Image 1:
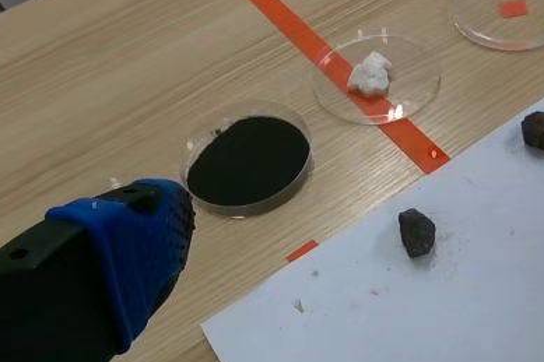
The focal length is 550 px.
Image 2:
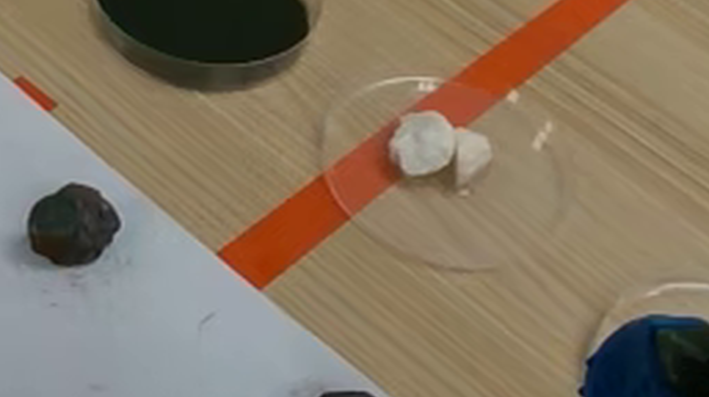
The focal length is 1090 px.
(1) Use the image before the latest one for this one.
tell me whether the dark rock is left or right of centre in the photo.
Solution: right
